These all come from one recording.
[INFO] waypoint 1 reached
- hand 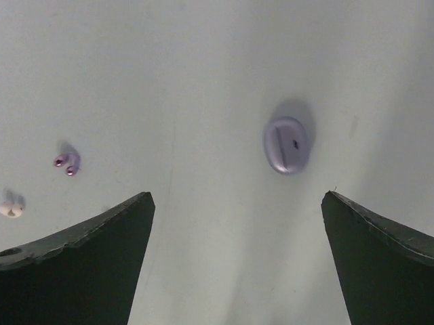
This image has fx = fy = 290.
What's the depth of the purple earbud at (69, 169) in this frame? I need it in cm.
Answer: 37.6 cm
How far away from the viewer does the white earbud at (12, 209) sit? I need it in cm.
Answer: 40.2 cm
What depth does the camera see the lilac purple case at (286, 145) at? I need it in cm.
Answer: 31.1 cm
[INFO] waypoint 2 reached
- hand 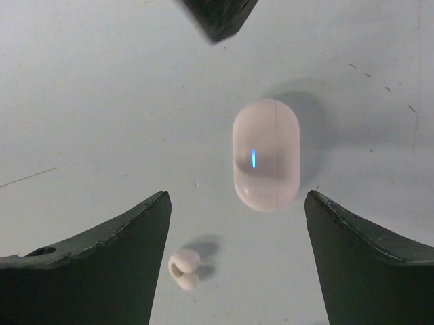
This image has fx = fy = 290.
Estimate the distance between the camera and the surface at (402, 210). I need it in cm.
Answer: 17.8 cm
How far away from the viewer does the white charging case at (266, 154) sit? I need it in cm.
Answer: 18.6 cm
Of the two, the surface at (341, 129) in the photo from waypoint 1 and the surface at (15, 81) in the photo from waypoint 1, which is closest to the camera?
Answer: the surface at (341, 129) in the photo from waypoint 1
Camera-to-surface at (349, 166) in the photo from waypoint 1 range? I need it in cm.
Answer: 32.4 cm
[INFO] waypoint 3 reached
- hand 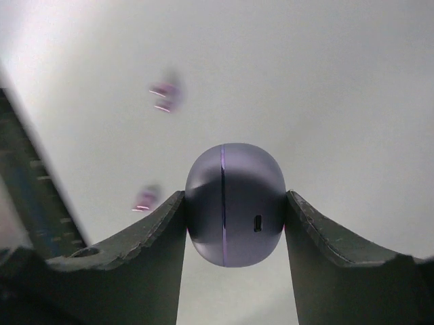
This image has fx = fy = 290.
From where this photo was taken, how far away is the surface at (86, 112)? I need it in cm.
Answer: 40.6 cm
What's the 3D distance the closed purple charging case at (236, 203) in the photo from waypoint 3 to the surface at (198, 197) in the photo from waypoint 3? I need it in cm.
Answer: 1.7 cm
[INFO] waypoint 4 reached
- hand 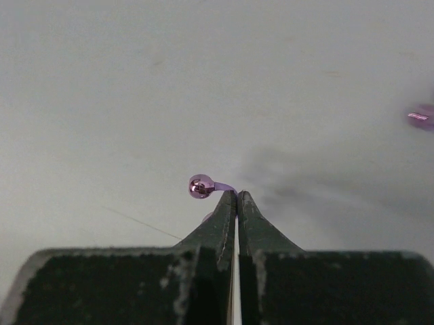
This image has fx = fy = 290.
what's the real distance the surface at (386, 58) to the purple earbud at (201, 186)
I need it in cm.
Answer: 11.6 cm
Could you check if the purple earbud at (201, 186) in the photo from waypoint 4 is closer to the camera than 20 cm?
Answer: yep
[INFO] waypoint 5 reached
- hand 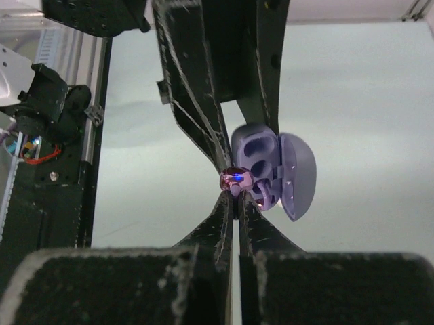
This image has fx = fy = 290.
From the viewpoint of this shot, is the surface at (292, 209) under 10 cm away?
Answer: nope
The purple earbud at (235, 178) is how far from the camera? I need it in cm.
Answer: 14.9 cm
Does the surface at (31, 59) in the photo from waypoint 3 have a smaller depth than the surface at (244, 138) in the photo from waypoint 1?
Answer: nope
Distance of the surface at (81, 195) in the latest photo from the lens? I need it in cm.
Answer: 50.3 cm
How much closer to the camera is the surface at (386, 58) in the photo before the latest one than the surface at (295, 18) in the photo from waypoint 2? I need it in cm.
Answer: 3.4 cm
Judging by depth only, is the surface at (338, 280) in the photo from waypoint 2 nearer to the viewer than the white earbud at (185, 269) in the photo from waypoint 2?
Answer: yep
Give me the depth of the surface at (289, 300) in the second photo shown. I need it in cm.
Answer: 19.6 cm
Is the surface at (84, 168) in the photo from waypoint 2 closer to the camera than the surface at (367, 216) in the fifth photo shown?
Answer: yep
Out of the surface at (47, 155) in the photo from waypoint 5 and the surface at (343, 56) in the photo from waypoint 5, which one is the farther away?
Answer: the surface at (343, 56) in the photo from waypoint 5
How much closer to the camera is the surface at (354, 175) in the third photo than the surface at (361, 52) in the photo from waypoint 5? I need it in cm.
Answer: 36.8 cm
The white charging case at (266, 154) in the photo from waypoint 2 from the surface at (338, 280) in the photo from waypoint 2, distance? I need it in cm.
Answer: 9.9 cm
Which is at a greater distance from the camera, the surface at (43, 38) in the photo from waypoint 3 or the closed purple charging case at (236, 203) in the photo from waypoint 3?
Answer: the surface at (43, 38) in the photo from waypoint 3
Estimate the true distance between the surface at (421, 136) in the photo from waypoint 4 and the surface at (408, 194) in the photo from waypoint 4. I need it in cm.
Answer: 3.5 cm
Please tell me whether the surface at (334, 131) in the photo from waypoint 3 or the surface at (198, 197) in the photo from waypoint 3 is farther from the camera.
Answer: the surface at (334, 131) in the photo from waypoint 3
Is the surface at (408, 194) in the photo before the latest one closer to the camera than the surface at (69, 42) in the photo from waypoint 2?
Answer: yep
